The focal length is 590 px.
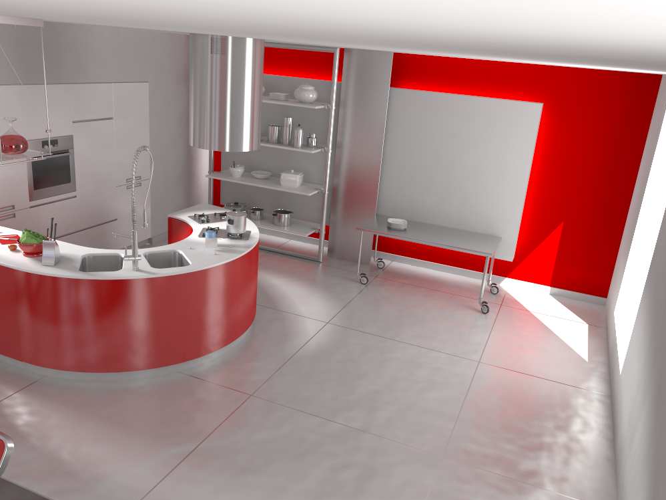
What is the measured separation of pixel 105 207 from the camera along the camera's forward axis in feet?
22.2

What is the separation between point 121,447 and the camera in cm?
386

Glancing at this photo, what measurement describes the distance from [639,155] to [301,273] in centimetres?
397

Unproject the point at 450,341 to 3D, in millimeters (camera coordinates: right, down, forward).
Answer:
(1138, 881, 5724)

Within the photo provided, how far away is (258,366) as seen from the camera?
497 cm

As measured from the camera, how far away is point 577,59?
242 cm

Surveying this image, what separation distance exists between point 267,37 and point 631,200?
466 centimetres

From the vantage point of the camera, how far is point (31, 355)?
4513 millimetres

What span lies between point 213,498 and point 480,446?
1.88 m

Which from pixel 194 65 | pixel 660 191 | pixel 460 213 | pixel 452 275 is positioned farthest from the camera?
pixel 452 275

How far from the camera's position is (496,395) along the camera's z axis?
4856mm

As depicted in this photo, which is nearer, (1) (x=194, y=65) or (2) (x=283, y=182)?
(1) (x=194, y=65)

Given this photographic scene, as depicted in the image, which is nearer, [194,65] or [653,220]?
[194,65]

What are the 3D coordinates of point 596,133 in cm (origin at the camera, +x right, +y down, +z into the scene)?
(289, -128, 650)

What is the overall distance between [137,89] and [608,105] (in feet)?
17.3

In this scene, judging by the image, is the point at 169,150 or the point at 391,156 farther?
the point at 169,150

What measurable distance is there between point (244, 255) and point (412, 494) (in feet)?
7.75

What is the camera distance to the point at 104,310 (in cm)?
435

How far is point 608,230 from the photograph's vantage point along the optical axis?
6.71 metres

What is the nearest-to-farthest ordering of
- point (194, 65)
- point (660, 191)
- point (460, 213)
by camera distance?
point (194, 65)
point (660, 191)
point (460, 213)

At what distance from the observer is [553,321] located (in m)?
6.37

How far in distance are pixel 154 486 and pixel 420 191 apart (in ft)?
15.3

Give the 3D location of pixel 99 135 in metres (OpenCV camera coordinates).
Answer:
(-2.56, -1.25, 6.46)
